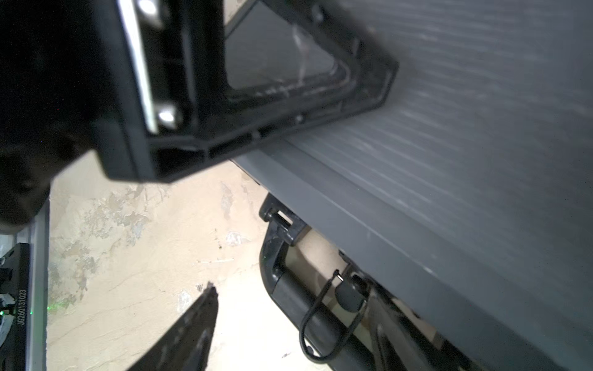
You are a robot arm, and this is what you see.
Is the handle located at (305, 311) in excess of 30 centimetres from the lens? no
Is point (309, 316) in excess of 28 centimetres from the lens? no
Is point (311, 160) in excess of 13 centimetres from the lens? no
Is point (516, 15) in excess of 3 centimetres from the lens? yes
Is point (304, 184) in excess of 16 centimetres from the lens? no
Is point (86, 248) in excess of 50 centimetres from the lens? no
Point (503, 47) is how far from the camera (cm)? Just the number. 7.4
